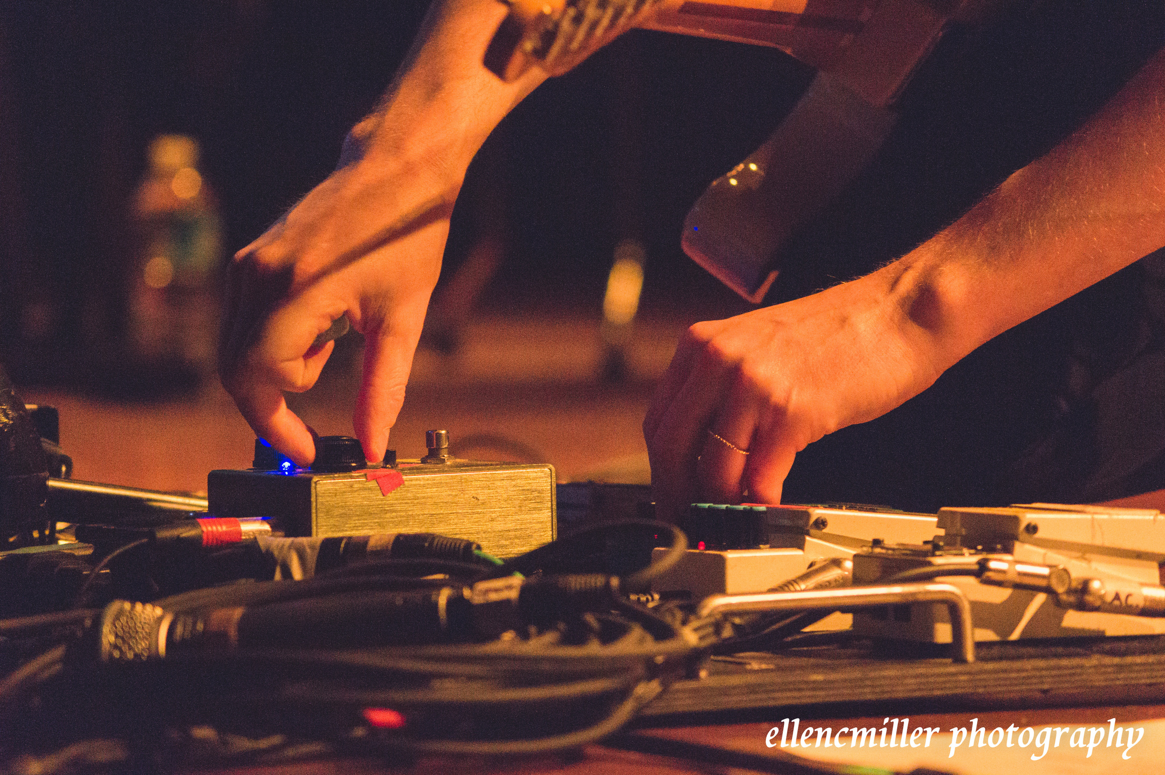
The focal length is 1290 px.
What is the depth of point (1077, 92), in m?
0.346
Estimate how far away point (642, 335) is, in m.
1.316
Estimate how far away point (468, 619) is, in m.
0.185
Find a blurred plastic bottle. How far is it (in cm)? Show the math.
Location: (176, 261)
Edges: (174, 135), (176, 363)
Apparent size = sqrt((176 - 174)^2 + (363 - 135)^2) = 228 px
Real size ≈ 20.5 cm
Distance = focal length * real size / apparent size = 1290 * 20.5 / 228 = 116.0 cm
